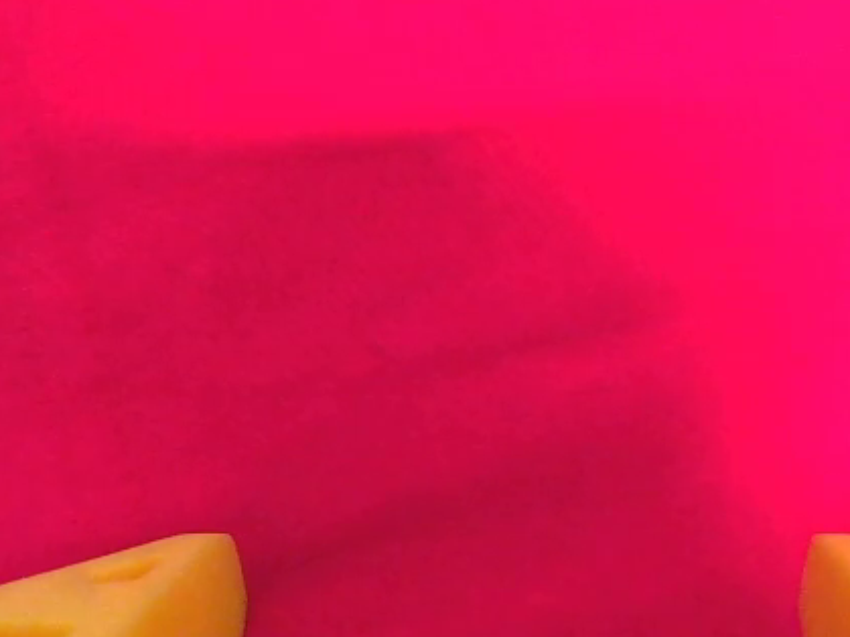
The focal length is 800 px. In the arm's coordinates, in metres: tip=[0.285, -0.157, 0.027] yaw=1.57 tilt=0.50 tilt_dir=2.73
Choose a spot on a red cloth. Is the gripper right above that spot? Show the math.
Red cloth: pixel (520, 268)
Spot straight below the gripper: (510, 564)
Gap right in the image ~ 0.002 m
Gap up in the image ~ 0.036 m
Image right, in the arm's axes = (cos(yaw), sin(yaw)) = (cos(1.57), sin(1.57)) = (0.001, 1.000)
Image up, in the arm's axes = (-sin(yaw), cos(yaw)) = (-1.000, 0.001)
Move = gap right * image right + gap up * image up = 0.002 * (0.001, 1.000) + 0.036 * (-1.000, 0.001) = (-0.036, 0.002) m
Target = tip + move = (0.285, -0.157) + (-0.036, 0.002) = (0.249, -0.155) m
Distance to move = sqrt((-0.036)**2 + 0.002**2) = 0.036 m
Lined up (within 0.02 m)? 0.036 >= 0.02, so no
